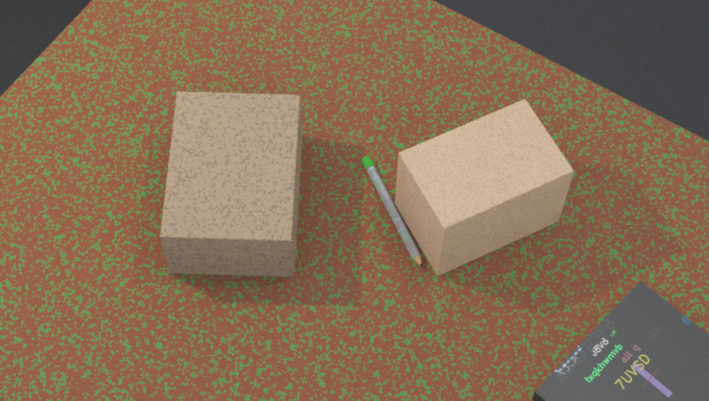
What's the depth of the box at column 482, row 186 in this frame? Report lengths in cm. 113.5 centimetres
I want to know how far the pencil at column 392, row 210 is from the camera. Report lengths in cm. 122.3 centimetres
What depth does the camera see pixel column 658, row 386 at? Report lengths in cm. 112.6 centimetres
